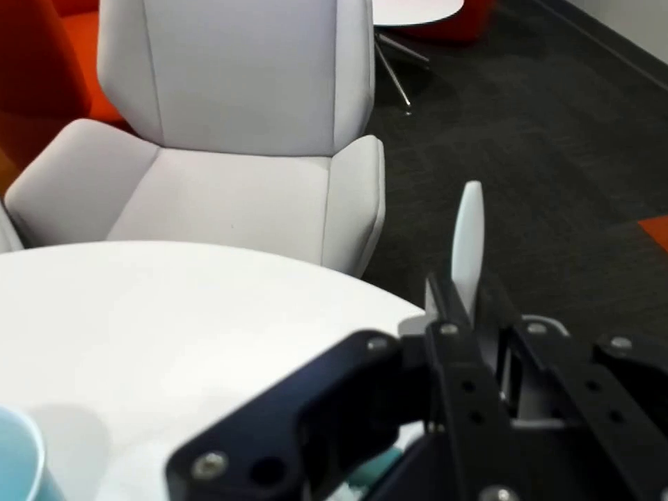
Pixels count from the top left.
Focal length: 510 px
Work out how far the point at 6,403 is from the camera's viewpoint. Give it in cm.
40.9 centimeters

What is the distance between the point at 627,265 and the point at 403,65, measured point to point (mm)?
1425 millimeters

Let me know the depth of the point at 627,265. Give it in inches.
59.2 inches

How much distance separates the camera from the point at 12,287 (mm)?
490 millimeters

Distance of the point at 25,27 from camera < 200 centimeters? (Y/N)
Y

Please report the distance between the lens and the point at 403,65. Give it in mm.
2424 millimeters

